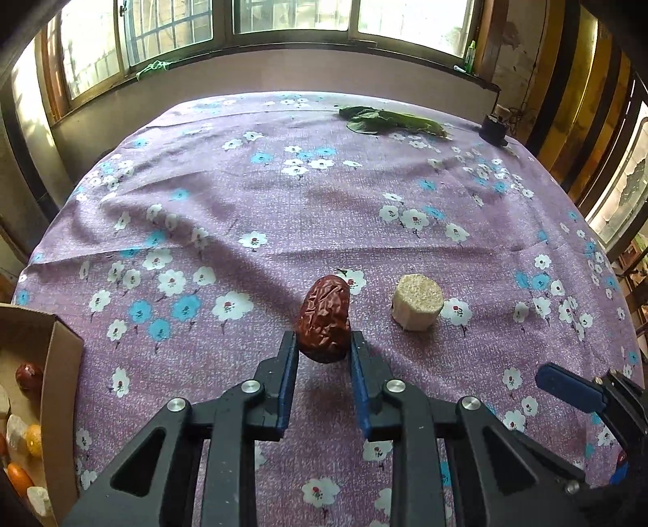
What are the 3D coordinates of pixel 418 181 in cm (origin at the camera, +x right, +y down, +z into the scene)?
(10.8, -10.5, 25.5)

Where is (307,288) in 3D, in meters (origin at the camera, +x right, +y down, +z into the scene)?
(-0.010, 0.010, 0.157)

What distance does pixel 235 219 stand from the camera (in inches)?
7.88

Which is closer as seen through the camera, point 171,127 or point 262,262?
point 262,262

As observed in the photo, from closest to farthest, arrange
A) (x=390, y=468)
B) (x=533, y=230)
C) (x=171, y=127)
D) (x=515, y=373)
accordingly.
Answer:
(x=390, y=468)
(x=515, y=373)
(x=533, y=230)
(x=171, y=127)

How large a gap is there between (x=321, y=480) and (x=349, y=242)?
0.539ft

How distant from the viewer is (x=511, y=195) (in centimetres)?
26.2

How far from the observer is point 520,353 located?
141 millimetres

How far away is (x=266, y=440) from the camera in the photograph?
6.7 cm

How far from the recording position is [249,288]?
0.163 meters

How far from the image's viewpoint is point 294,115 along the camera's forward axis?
1.170 ft

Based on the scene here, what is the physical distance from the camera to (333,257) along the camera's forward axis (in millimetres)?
183

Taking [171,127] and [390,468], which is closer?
[390,468]

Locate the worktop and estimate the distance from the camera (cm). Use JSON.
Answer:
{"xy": [284, 195], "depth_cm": 22.4}

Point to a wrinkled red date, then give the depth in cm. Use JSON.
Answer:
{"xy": [325, 319], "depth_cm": 10.9}

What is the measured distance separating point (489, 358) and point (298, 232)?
6.91 inches

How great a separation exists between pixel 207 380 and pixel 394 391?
109mm

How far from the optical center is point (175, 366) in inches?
5.10

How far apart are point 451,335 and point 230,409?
0.145 m
